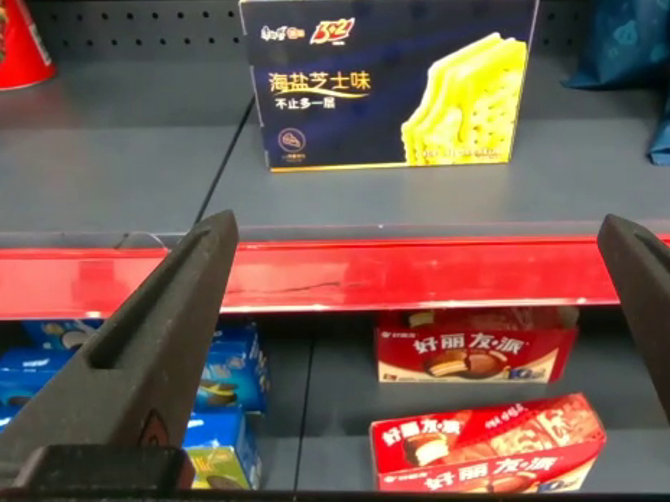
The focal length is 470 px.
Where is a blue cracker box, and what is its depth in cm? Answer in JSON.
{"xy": [387, 62], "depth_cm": 28.2}
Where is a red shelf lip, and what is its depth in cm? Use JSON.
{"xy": [458, 271], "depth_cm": 27.9}
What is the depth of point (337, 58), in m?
0.28
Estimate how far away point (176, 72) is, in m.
0.47
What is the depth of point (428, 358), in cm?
64.1
